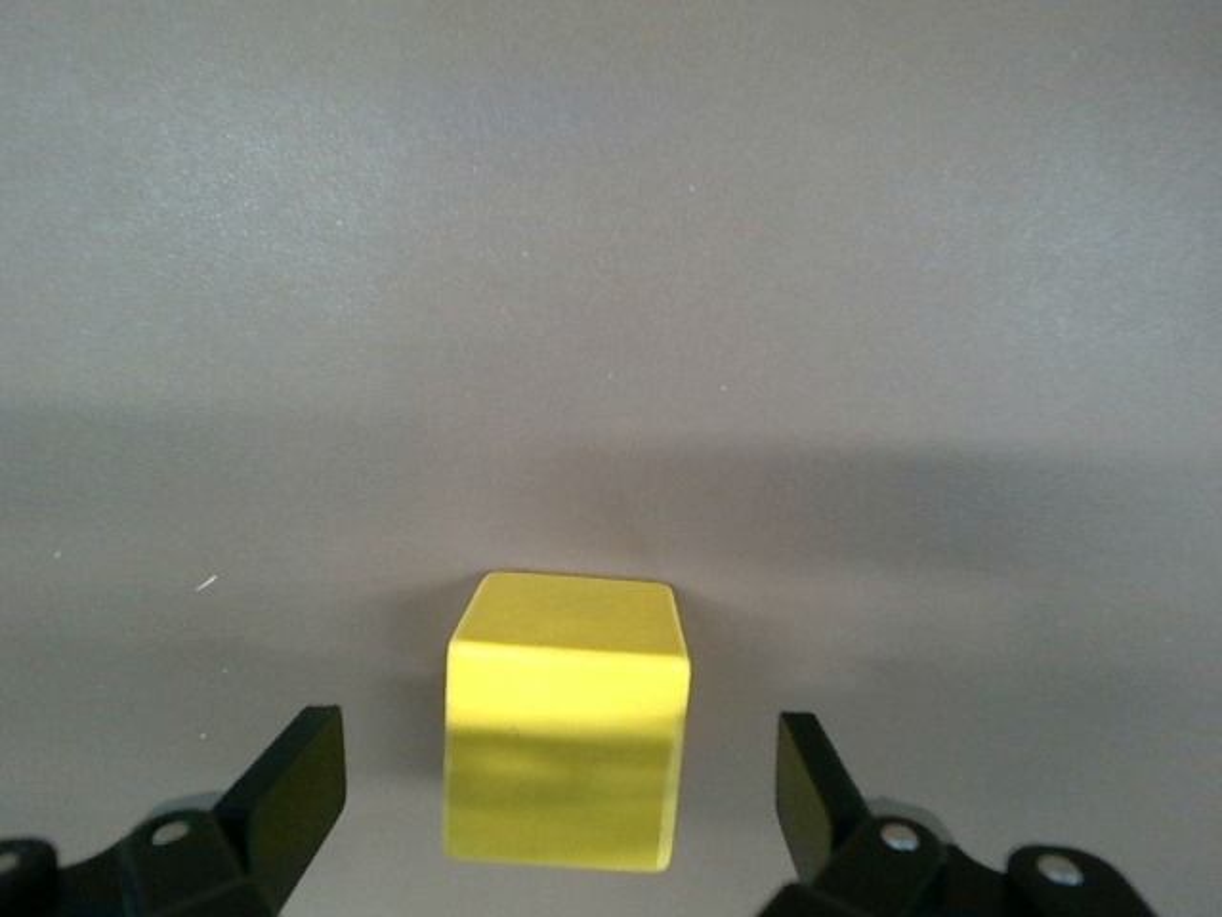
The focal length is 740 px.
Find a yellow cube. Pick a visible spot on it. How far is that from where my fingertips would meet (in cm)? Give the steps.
Where the fingertips would meet: at (567, 730), depth ≈ 16.4 cm
Yellow cube: at (569, 669), depth ≈ 15.3 cm
Ahead = object depth - fingertip depth = 15.3 - 16.4 = -1.1 cm
Right of the fingertips ≈ 0.1 cm
Down from the fingertips ≈ -1.7 cm
Distance = √(ahead² + right² + down²) = √((-1.1)² + 0.1² + (-1.7)²) = 2.0 cm
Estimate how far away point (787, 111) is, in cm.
17.8
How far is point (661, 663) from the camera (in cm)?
15.3
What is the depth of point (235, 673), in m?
0.200
